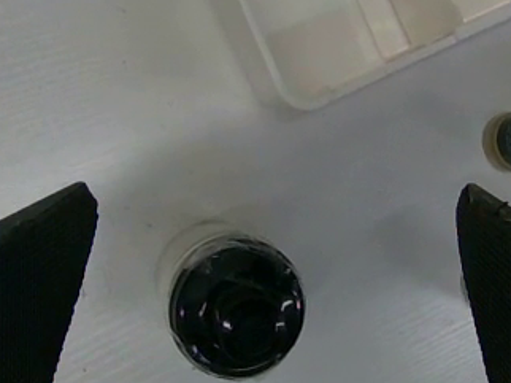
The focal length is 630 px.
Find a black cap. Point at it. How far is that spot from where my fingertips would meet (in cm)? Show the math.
Where the fingertips would meet: pixel (271, 193), depth ~ 14.9 cm
Black cap: pixel (238, 299), depth ~ 25.0 cm
Forward = object depth - fingertip depth = 25.0 - 14.9 = 10.1 cm
Right of the fingertips ~ -1.7 cm
Down from the fingertips ~ 5.4 cm
Distance = sqrt(forward**2 + right**2 + down**2) = sqrt(10.1**2 + (-1.7)**2 + 5.4**2) = 11.6 cm
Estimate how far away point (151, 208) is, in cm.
35.8
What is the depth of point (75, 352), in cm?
34.0
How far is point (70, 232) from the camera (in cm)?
13.4
